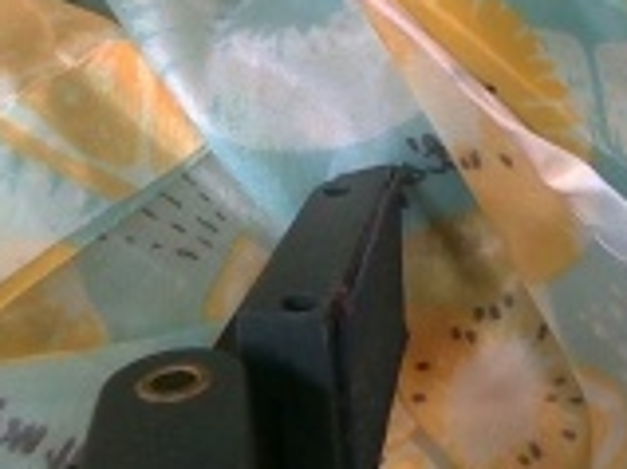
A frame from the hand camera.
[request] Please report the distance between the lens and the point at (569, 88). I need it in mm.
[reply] 96 mm
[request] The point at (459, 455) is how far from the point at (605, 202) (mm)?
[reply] 31 mm
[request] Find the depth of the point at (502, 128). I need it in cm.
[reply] 8.4 cm
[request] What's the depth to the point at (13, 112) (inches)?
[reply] 4.3 in
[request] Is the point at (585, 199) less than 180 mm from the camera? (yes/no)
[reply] Yes
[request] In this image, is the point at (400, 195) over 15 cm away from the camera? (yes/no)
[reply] No
